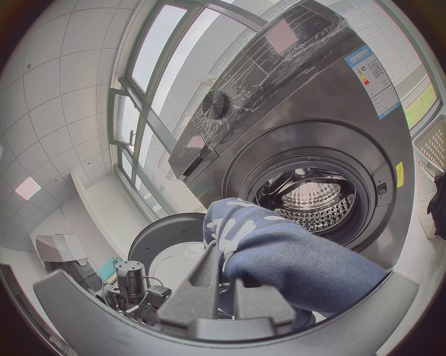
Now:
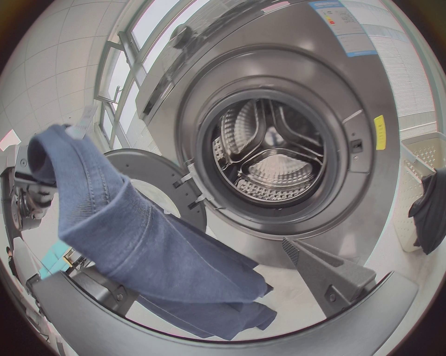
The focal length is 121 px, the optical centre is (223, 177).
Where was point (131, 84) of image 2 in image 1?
[143, 126]
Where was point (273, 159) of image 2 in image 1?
[304, 187]
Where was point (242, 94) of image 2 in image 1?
[289, 165]
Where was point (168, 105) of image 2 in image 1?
[212, 171]
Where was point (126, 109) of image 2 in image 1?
[144, 151]
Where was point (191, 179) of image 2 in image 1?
hidden
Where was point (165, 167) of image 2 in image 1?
hidden
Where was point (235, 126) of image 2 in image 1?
hidden
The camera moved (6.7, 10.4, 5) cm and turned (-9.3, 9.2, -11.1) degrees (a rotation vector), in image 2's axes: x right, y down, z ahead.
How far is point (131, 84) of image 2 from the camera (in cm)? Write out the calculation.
Match in image 1: (143, 126)
Lens distortion: too large to triangulate
Estimated depth ≈ 121.5 cm
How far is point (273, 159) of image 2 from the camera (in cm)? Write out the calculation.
Match in image 1: (304, 187)
Lens distortion: too large to triangulate
Estimated depth ≈ 50.7 cm
